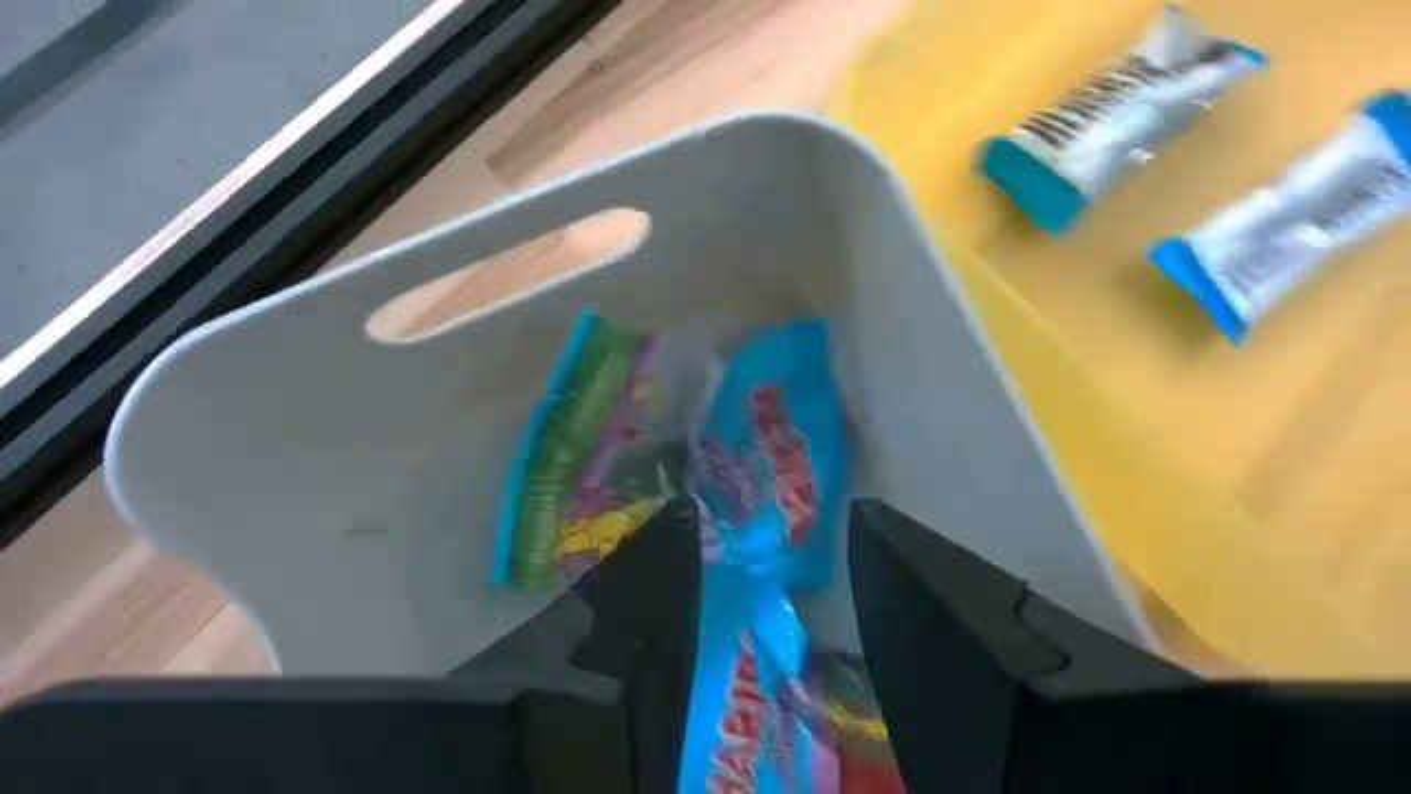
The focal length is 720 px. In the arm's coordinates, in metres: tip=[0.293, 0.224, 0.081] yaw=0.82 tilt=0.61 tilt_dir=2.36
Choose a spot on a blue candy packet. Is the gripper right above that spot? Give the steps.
Blue candy packet: at (772, 451)
Where the gripper would land: (752, 551)
Error right in the image ≈ 0.006 m
Error up in the image ≈ 0.024 m
Image right, in the arm's axes = (cos(yaw), sin(yaw)) = (cos(0.82), sin(0.82)) = (0.682, 0.731)
Image up, in the arm's axes = (-sin(yaw), cos(yaw)) = (-0.731, 0.682)
Move = error right · image right + error up · image up = 0.006 · (0.682, 0.731) + 0.024 · (-0.731, 0.682) = (-0.013, 0.021) m
Goal = tip + move = (0.293, 0.224) + (-0.013, 0.021) = (0.280, 0.245) m
Length of the move = √((-0.013)² + 0.021²) = 0.025 m
Lined up (within 0.02 m)? 0.025 ≥ 0.02, so no
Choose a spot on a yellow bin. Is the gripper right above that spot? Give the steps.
Yellow bin: at (1231, 448)
Where the gripper would land: (752, 551)
Error right in the image ≈ 0.137 m
Error up in the image ≈ 0.028 m
Image right, in the arm's axes = (cos(yaw), sin(yaw)) = (cos(0.82), sin(0.82)) = (0.682, 0.731)
Image up, in the arm's axes = (-sin(yaw), cos(yaw)) = (-0.731, 0.682)
Move = error right · image right + error up · image up = 0.137 · (0.682, 0.731) + 0.028 · (-0.731, 0.682) = (0.073, 0.119) m
Goal = tip + move = (0.293, 0.224) + (0.073, 0.119) = (0.366, 0.343) m
Length of the move = √(0.073² + 0.119²) = 0.140 m
Lined up (within 0.02 m)? 0.140 ≥ 0.02, so no
